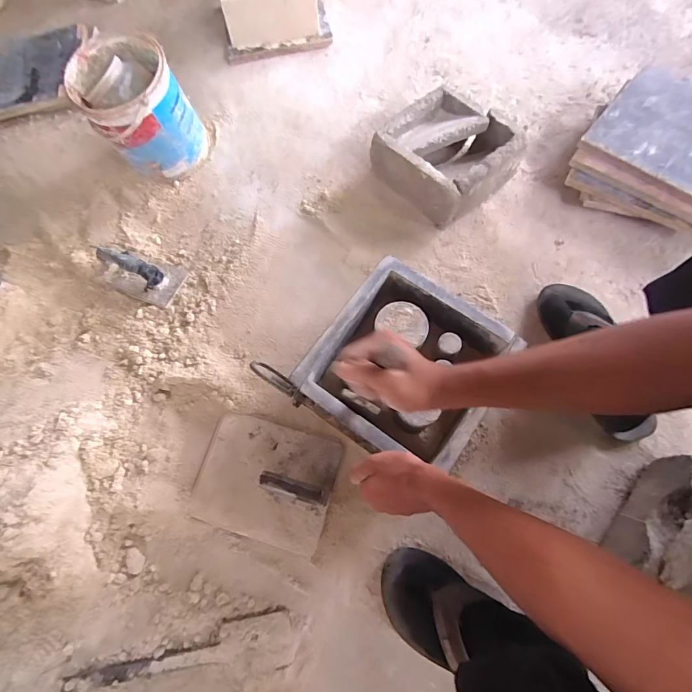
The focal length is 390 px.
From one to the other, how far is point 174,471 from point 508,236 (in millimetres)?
717

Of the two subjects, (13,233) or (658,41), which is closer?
(13,233)

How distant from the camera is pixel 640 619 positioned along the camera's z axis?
224 millimetres

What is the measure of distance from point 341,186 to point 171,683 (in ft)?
2.754

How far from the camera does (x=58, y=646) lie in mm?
532

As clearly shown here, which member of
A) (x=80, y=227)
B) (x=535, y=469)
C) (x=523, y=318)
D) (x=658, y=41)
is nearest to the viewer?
(x=535, y=469)

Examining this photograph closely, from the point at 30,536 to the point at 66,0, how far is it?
1.244 metres

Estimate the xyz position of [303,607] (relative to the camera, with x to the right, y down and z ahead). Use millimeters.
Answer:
(-59, 363, 538)

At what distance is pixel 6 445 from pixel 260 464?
13.86 inches

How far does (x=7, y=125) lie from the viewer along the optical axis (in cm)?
84.5

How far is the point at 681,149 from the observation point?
68.4 cm

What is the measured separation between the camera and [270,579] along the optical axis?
553mm

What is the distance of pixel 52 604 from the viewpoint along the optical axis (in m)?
0.525

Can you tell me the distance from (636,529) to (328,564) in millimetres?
421

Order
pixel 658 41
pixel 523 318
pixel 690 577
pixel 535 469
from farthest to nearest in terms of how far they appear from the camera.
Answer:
1. pixel 658 41
2. pixel 523 318
3. pixel 535 469
4. pixel 690 577

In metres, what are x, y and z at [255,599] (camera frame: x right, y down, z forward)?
(-0.126, 0.356, 0.544)

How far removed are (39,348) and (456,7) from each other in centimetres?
115.1

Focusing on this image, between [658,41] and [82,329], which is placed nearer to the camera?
[82,329]

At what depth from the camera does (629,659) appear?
210 mm

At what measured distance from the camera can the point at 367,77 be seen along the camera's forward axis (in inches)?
33.82

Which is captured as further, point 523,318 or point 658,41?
point 658,41

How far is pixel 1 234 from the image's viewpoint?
2.593 ft

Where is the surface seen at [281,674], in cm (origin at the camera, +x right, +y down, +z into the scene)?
(-8.5, 43.1, 50.8)
